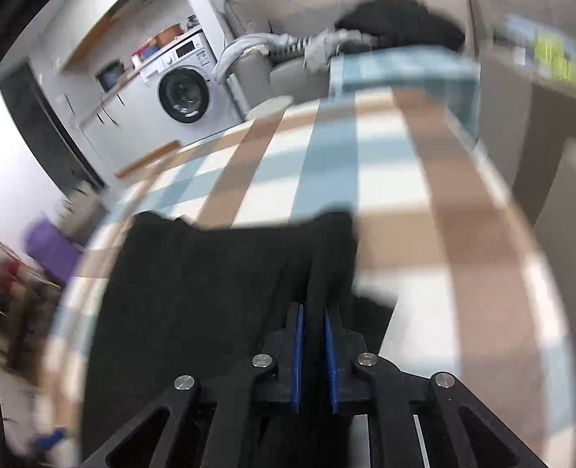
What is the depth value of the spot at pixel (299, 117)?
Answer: 0.403 metres
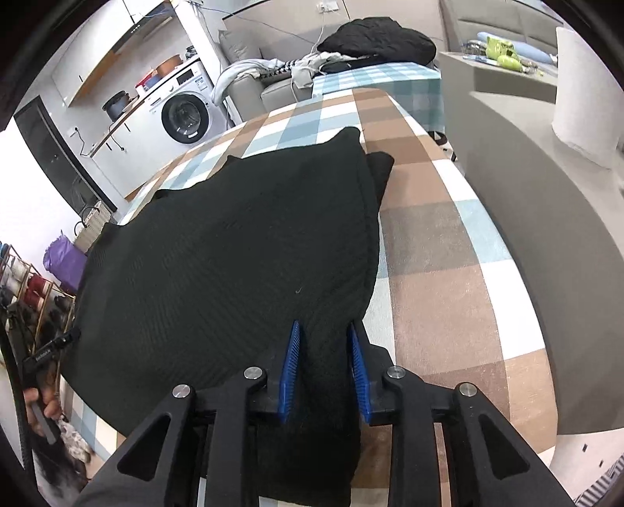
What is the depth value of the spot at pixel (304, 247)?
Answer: 0.164 metres
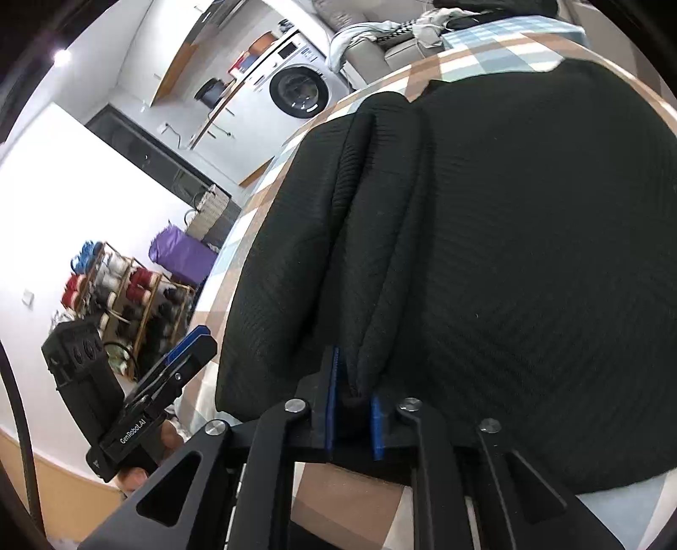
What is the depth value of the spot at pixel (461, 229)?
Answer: 0.127 metres
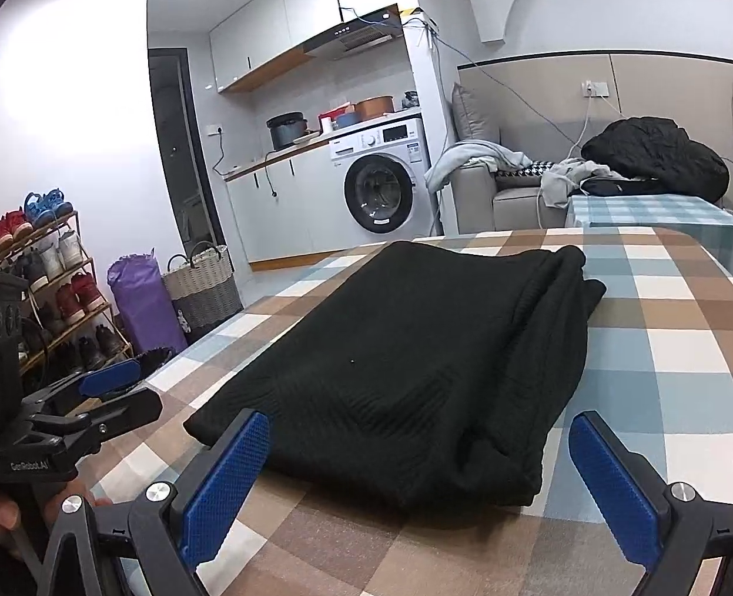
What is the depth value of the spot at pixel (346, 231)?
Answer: 2.421 metres
